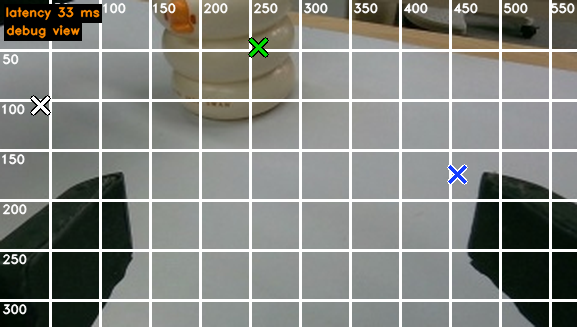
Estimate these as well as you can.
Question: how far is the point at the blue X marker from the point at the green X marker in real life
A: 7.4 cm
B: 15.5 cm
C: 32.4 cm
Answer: B

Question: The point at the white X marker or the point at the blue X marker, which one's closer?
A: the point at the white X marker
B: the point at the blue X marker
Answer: B

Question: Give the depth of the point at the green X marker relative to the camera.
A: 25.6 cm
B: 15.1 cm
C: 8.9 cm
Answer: A

